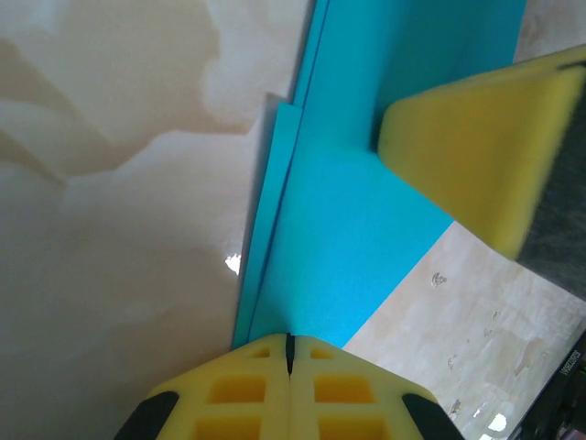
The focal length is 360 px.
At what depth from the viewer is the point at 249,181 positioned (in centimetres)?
7.7

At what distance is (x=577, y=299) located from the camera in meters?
0.32

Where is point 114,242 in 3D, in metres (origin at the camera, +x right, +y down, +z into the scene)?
(-0.030, 0.003, 0.063)

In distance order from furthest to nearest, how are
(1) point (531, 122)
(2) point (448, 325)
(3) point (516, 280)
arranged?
(3) point (516, 280)
(2) point (448, 325)
(1) point (531, 122)

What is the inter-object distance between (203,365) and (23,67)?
0.06m

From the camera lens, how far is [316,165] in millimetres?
86

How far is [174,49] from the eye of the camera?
0.201ft

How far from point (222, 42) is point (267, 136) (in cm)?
2.0

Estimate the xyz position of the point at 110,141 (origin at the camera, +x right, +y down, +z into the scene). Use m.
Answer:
(-0.029, -0.013, 0.059)

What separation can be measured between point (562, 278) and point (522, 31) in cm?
11.6

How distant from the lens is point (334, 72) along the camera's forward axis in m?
0.08

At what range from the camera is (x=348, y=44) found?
8.3 cm

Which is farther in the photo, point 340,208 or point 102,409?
point 340,208

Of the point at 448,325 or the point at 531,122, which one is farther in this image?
the point at 448,325

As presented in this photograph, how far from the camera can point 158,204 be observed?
0.217 feet

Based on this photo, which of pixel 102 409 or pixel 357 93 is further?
pixel 357 93

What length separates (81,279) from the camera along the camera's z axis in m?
0.06

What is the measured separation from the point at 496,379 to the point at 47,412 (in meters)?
0.25

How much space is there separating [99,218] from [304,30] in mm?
56

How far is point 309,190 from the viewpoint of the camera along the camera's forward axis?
0.09 metres

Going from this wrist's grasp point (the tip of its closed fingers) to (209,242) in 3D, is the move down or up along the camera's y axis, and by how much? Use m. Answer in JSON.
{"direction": "up", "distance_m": 0.030}

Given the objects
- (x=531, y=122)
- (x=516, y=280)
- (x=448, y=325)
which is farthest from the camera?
(x=516, y=280)

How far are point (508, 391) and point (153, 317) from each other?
0.27m

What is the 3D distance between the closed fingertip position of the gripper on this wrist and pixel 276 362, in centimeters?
1.9

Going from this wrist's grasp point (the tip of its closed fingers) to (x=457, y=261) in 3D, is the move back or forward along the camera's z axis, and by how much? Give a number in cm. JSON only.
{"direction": "forward", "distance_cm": 5.5}

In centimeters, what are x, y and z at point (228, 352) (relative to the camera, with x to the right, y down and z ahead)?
(-1.4, 3.0, 8.4)

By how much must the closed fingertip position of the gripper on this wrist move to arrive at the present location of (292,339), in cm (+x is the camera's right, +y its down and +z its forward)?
(0.1, -0.6, -0.7)
